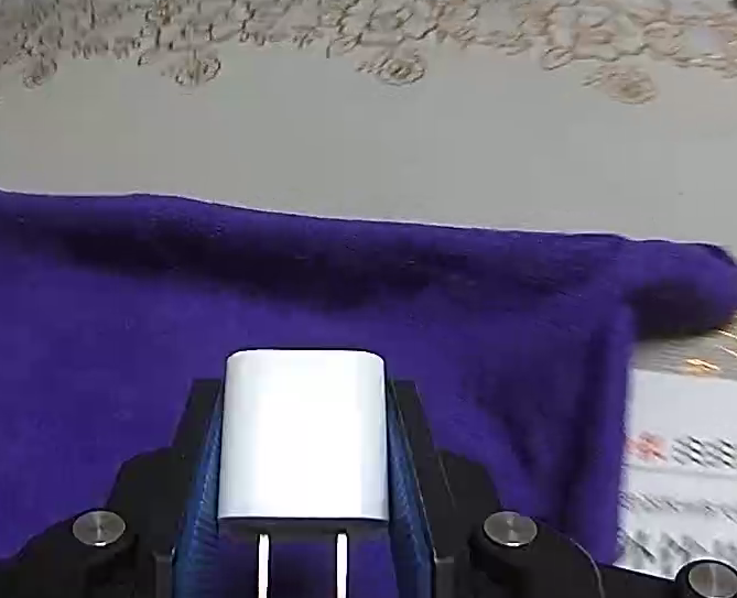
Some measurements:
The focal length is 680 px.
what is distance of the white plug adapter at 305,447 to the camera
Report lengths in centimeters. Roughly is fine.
10
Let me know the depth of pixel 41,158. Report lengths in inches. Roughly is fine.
13
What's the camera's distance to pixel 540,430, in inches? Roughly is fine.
8
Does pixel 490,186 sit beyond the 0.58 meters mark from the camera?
No
